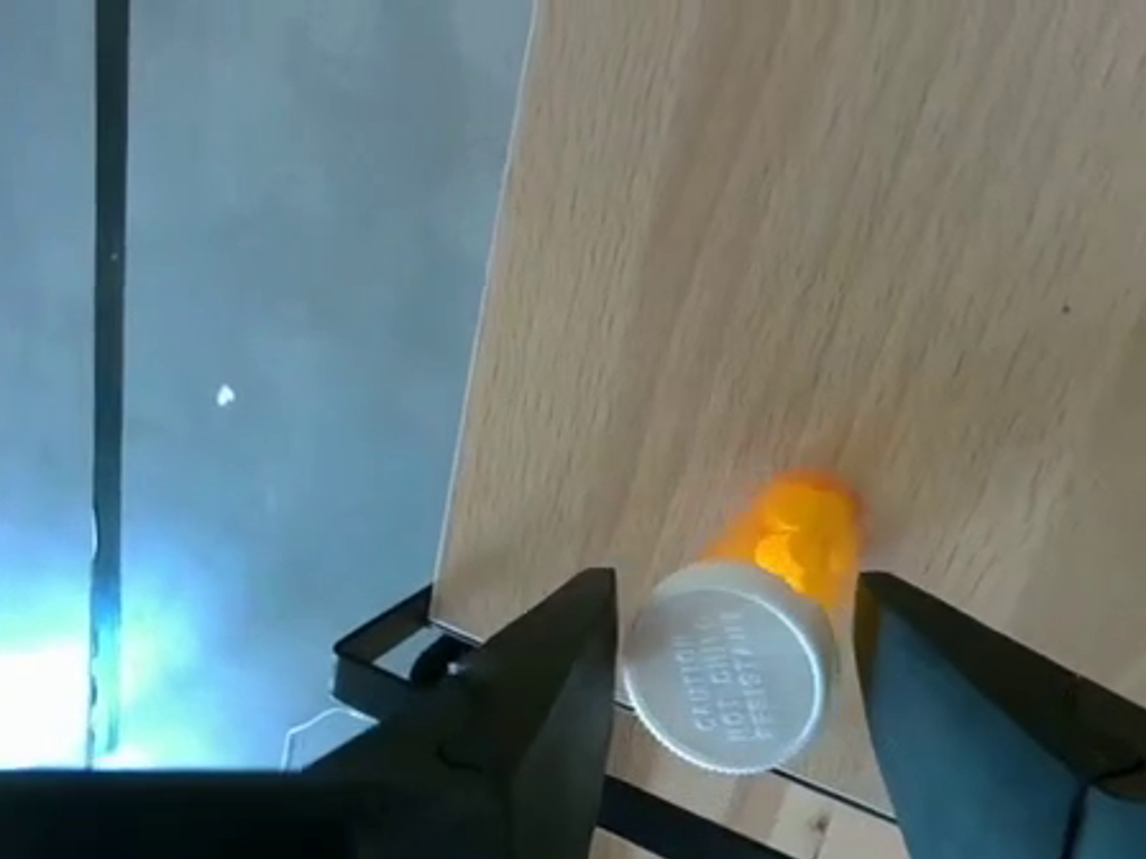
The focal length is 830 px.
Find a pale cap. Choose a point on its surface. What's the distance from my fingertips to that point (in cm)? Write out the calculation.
Where the fingertips would meet: at (752, 612), depth ≈ 11.0 cm
Pale cap: at (730, 671), depth ≈ 10.2 cm
Forward = object depth - fingertip depth = 10.2 - 11.0 = -0.8 cm
Right of the fingertips ≈ -0.3 cm
Down from the fingertips ≈ 0.6 cm
Straight-line distance = √(forward² + right² + down²) = √((-0.8)² + (-0.3)² + 0.6²) = 1.0 cm
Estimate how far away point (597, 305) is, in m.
0.16
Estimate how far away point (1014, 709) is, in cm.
6.9
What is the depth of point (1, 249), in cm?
103.4
